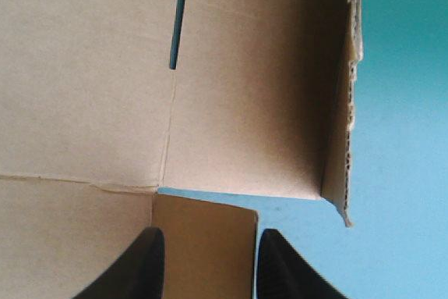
Operator: fingertips to the box at (80, 122) under 60 mm?
Robot: no
